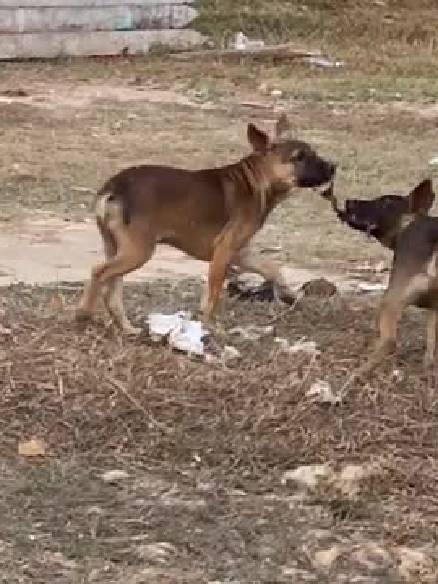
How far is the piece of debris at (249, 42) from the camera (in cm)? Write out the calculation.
Edge pixels: (233, 35), (264, 47)
Actual size ≈ 32.9 cm
Size in the image = √((264 − 233)² + (47 − 35)²) = 33 px
Focal length ≈ 3600 px
Distance from the camera = focal length × actual size / size in the image = 3600 × 32.9 / 33 = 3589.1 cm
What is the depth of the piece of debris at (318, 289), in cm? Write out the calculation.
Edge pixels: (299, 288), (337, 288)
Actual size ≈ 16.1 cm
Size in the image = 337 − 299 = 38 px
Distance from the camera = focal length × actual size / size in the image = 3600 × 16.1 / 38 = 1525.3 cm
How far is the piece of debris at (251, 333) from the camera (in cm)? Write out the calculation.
Edge pixels: (229, 331), (273, 331)
Actual size ≈ 16.9 cm
Size in the image = 273 − 229 = 44 px
Distance from the camera = focal length × actual size / size in the image = 3600 × 16.9 / 44 = 1382.7 cm
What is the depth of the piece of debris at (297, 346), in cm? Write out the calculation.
Edge pixels: (275, 342), (317, 345)
Actual size ≈ 15.5 cm
Size in the image = √((317 − 275)² + (345 − 342)²) = 42 px
Distance from the camera = focal length × actual size / size in the image = 3600 × 15.5 / 42 = 1328.6 cm
